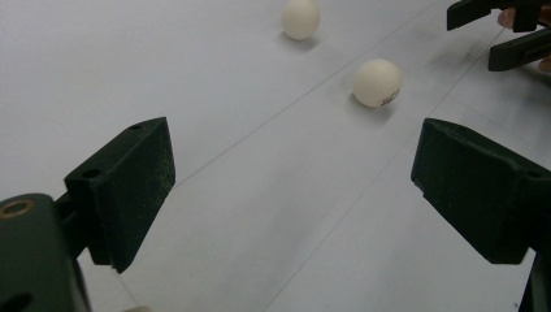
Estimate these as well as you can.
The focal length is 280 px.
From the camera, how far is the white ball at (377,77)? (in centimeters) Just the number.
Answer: 22.5
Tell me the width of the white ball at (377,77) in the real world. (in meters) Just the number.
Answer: 0.037
